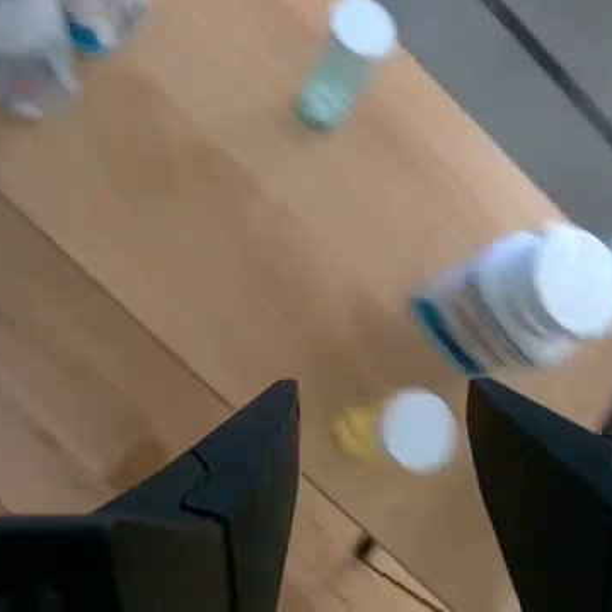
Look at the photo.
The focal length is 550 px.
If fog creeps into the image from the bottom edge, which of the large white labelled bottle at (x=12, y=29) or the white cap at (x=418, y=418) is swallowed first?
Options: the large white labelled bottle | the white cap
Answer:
the white cap
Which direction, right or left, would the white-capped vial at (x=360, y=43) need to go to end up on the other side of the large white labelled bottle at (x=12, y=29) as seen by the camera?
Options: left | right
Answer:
left
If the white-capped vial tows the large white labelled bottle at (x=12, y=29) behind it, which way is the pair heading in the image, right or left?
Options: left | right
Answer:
right
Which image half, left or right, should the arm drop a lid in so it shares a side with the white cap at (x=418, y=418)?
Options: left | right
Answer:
right
